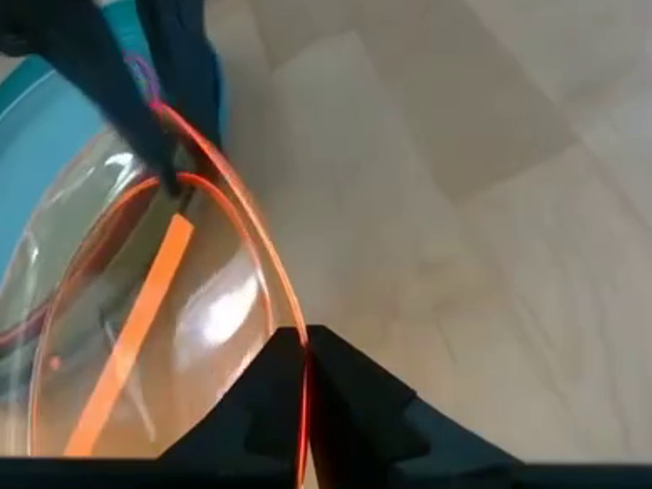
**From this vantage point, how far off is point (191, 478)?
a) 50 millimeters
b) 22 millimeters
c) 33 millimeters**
c) 33 millimeters

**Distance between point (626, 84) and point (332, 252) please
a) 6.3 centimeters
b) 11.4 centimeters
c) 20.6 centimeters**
b) 11.4 centimeters

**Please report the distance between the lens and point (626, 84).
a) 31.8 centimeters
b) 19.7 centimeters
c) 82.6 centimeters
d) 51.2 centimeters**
b) 19.7 centimeters

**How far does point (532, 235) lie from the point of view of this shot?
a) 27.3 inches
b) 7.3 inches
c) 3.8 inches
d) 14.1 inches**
b) 7.3 inches

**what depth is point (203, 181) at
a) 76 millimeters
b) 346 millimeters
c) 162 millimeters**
c) 162 millimeters

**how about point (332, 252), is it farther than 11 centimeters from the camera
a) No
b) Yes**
b) Yes

